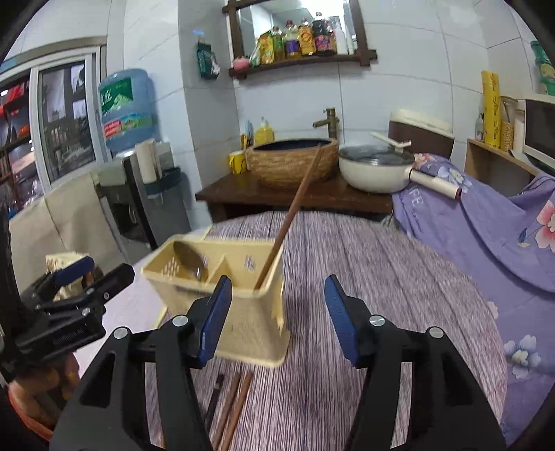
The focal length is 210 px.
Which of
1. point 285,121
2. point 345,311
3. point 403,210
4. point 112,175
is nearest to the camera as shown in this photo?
point 345,311

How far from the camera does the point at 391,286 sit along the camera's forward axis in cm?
31.7

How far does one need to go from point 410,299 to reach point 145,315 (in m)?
0.462

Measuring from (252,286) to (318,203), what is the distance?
49.9 cm

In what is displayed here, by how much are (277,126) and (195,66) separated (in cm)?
54.9

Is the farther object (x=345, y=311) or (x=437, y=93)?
(x=437, y=93)

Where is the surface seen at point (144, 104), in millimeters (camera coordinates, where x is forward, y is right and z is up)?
(720, -607, 543)

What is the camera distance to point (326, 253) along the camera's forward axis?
16.76 inches

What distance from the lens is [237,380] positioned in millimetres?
212

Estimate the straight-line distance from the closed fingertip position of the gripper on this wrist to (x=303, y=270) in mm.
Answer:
272

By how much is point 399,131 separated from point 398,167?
0.247m

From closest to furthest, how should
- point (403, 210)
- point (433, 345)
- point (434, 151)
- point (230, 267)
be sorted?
point (433, 345) → point (230, 267) → point (403, 210) → point (434, 151)

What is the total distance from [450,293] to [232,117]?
1211 mm

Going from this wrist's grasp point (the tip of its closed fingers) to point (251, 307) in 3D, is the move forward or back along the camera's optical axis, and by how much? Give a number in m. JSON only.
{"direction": "forward", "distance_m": 0.033}

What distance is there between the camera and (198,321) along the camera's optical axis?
80 millimetres

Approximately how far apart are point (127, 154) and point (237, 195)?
52.0cm

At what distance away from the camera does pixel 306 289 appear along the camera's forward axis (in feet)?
1.137

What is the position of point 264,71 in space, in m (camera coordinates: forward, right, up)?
(0.935, -0.068, 0.814)

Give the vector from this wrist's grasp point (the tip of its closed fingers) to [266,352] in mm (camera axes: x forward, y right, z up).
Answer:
(84, -13, -112)

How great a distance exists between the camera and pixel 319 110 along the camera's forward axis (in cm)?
94.9

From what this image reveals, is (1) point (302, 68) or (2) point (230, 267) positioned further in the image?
(1) point (302, 68)

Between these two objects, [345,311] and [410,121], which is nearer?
[345,311]

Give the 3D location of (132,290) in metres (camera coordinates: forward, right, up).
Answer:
(0.370, -0.315, -0.146)

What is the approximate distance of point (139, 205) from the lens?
78.6 cm

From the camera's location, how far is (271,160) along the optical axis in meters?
0.723

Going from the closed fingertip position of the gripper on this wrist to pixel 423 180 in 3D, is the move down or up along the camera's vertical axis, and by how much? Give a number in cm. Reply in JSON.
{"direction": "up", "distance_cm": 16.6}

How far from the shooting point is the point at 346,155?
0.654 metres
